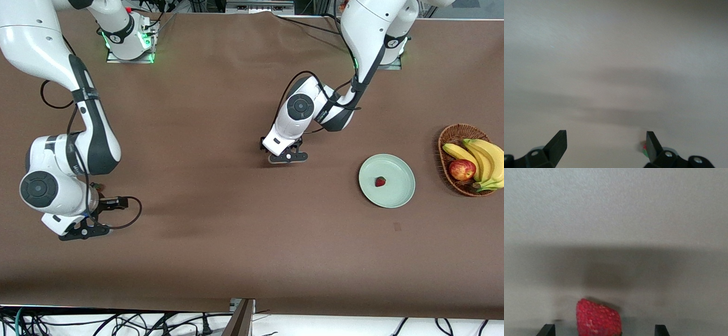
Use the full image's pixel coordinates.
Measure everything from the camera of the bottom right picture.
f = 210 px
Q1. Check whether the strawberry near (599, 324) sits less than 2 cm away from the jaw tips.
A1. Nope.

